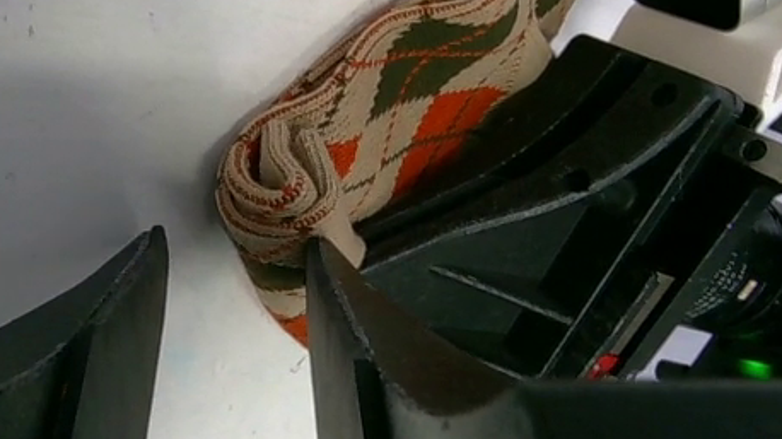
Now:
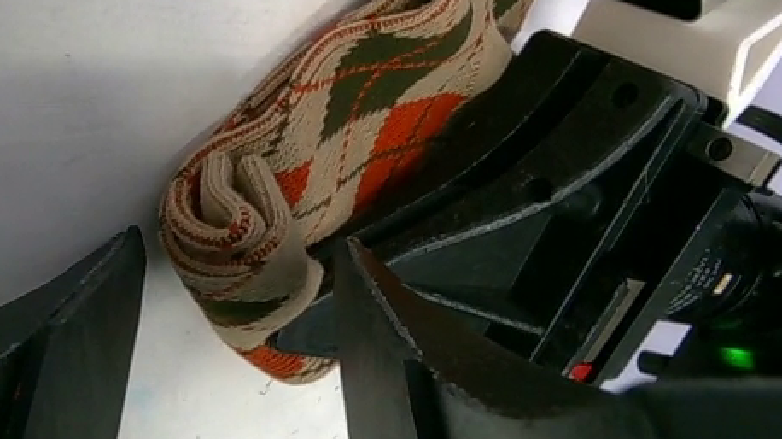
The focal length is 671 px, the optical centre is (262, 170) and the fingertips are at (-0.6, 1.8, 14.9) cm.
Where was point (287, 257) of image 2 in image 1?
[334, 228]
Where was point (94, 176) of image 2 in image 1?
[166, 131]
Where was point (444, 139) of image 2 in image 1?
[482, 133]
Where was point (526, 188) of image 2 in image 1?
[564, 179]
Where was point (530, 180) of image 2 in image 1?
[568, 172]
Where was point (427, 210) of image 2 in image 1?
[466, 196]
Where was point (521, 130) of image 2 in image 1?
[560, 125]
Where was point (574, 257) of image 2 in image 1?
[605, 250]
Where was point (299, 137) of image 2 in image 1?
[352, 111]
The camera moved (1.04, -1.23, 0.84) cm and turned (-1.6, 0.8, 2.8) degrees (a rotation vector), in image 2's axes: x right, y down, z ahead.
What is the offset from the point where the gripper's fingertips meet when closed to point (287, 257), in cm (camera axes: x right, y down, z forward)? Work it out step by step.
Same point in image 1: (334, 228)
Lens distortion: small
With the camera's turn undone = (334, 228) rotated by (1.6, -0.8, -2.8) degrees = (327, 206)
Disparity in y = 206 - 257 = -51 px
Pixels from centre = 206 - 170 = 36 px
Depth = (focal length · move down - pixels from centre · move ahead) / disparity = (671 · (-1.23) - 36 · 0.84) / (-51) = (-825.33 - 30.24) / (-51) = -855.57 / (-51) = 16.8 cm
Right of the camera = (x - centre x) · depth / focal length = (287 - 262) · 16.8 / 671 = 0.6 cm
Down from the camera = (y - centre y) · depth / focal length = (257 - 170) · 16.8 / 671 = 2.2 cm
Offset = (right, down, depth) - fingertips = (0.6, 2.2, 16.8) - (-0.6, 1.8, 14.9) = (1.2, 0.4, 1.9) cm
Between the fingers? maybe
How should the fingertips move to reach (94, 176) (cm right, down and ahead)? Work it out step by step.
Same point in image 1: (166, 131)
Lens distortion: small
With the camera's turn undone = (166, 131) rotated by (1.6, -0.8, -2.8) degrees = (154, 117)
Disparity in x = 154 - 94 = 60 px
Pixels from centre = 154 - 262 = -108 px
Depth = (focal length · move right - pixels from centre · move ahead) / disparity = (671 · 1.04 - (-108) · 0.84) / 60 = (697.84 - (-90.72)) / 60 = 788.56 / 60 = 13.1 cm
Right of the camera = (x - centre x) · depth / focal length = (94 - 262) · 13.1 / 671 = -3.3 cm
Down from the camera = (y - centre y) · depth / focal length = (176 - 170) · 13.1 / 671 = 0.1 cm
Offset = (right, down, depth) - fingertips = (-3.3, 0.1, 13.1) - (-0.6, 1.8, 14.9) = (-2.7, -1.7, -1.8) cm
Between the fingers? no
